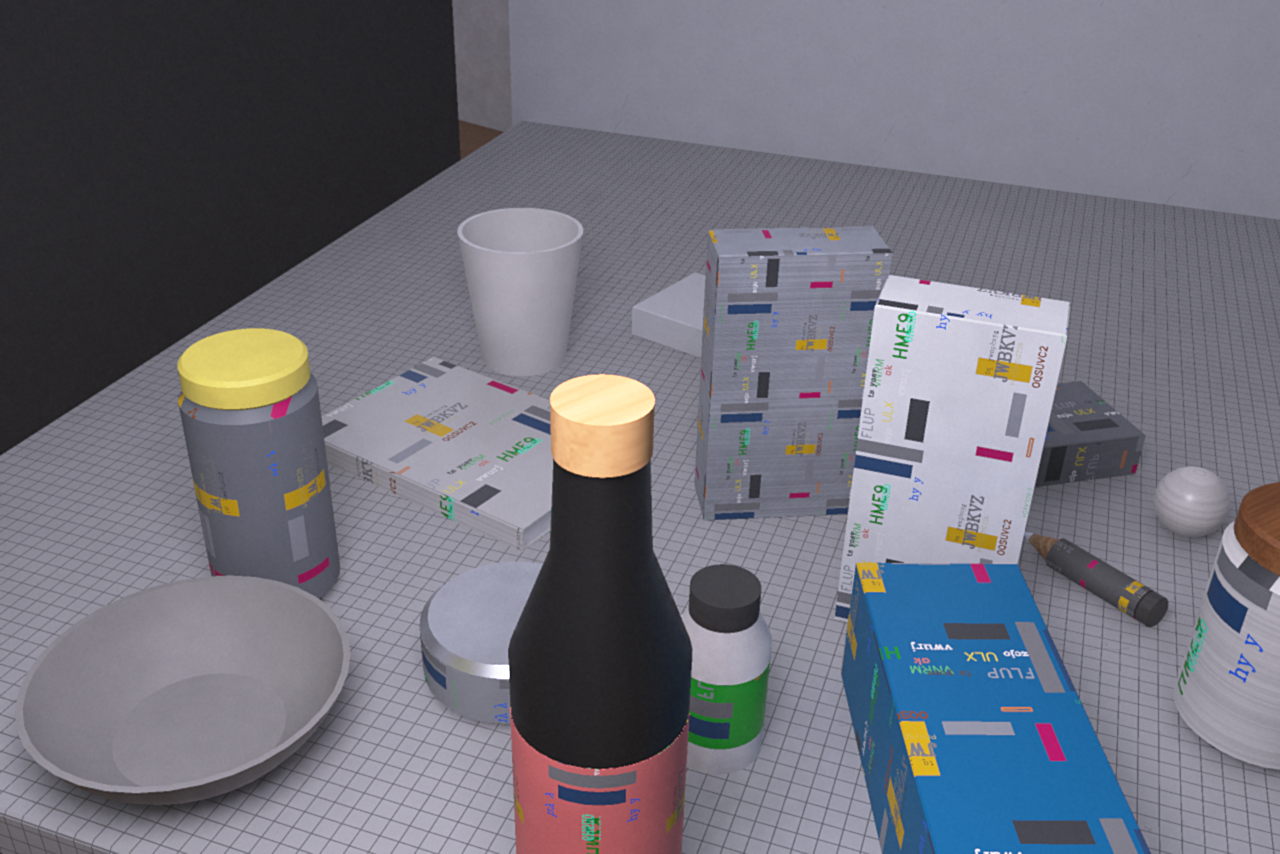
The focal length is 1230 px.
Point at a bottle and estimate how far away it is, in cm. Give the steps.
Pixel: (726, 669)
Edge pixels: (723, 564), (732, 772)
Apparent span = √((732 - 723)² + (772 - 564)²) = 208 px
Physical span ≈ 9.4 cm
Depth = focal length × physical span / apparent span = 1230 × 9.4 / 208 = 55.6 cm
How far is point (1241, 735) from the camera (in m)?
0.541
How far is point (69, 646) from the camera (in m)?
0.552
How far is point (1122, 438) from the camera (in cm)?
74.3
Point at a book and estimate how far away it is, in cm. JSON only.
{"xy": [453, 448], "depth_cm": 74.2}
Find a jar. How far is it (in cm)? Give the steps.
Pixel: (259, 458)
Edge pixels: (239, 329), (271, 579)
Apparent span = √((271 - 239)² + (579 - 329)²) = 252 px
Physical span ≈ 12.3 cm
Depth = focal length × physical span / apparent span = 1230 × 12.3 / 252 = 60.0 cm
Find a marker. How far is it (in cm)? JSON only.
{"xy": [1101, 579], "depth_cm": 64.4}
